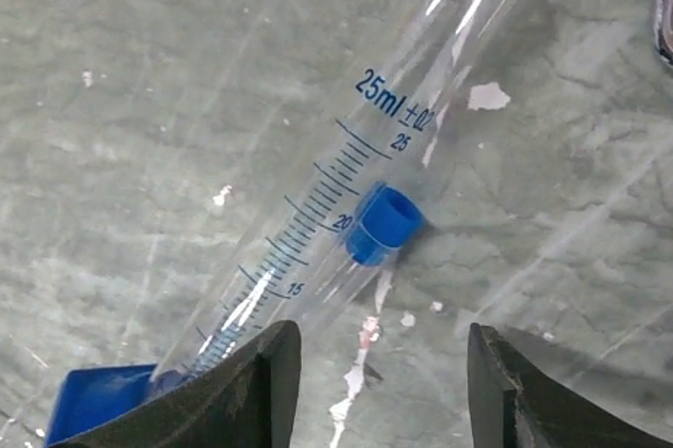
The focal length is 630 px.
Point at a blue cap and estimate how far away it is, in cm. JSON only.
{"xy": [385, 227], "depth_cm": 14.7}
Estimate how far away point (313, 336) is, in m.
0.175
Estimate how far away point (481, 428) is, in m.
0.122
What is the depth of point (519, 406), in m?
0.091
